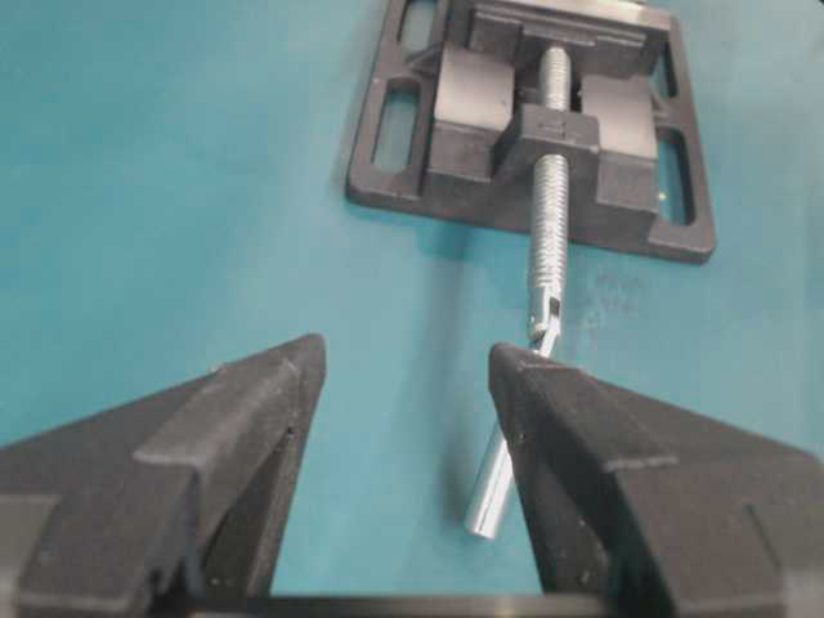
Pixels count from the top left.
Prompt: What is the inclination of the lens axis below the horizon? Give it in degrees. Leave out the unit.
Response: 53

